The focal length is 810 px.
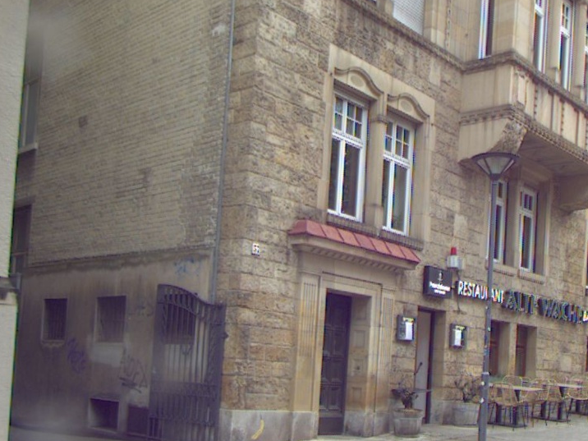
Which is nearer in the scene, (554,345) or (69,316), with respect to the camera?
(69,316)

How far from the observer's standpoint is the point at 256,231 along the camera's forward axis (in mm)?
11620

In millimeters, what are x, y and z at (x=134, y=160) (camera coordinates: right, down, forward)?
(-2654, -938, 13625)

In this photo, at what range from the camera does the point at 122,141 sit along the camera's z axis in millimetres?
14097

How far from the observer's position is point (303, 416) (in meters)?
12.1

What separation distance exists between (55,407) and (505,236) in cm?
991

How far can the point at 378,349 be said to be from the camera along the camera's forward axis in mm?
13603

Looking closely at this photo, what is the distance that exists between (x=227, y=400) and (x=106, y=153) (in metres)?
5.38

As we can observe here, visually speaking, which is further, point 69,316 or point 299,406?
point 69,316

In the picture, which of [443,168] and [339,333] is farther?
[443,168]

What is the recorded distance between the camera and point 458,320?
15.7m

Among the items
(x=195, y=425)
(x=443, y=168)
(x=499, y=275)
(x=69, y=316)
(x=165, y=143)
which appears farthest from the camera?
(x=499, y=275)

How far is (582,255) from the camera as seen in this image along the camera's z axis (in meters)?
21.6

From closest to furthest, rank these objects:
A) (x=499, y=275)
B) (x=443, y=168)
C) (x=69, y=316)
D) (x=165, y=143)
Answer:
(x=165, y=143)
(x=69, y=316)
(x=443, y=168)
(x=499, y=275)

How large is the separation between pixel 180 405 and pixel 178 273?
75.1 inches

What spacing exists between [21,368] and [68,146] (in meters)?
4.23

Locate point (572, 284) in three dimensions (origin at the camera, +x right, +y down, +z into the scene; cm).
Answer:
(684, 152, 1988)

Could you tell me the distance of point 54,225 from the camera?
1549cm

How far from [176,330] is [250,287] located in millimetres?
1581

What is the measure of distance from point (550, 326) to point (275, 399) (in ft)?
31.1

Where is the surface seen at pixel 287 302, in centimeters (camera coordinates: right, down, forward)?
(-9, 119, 1205)

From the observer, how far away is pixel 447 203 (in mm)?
15631

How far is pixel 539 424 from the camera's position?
14.8 meters
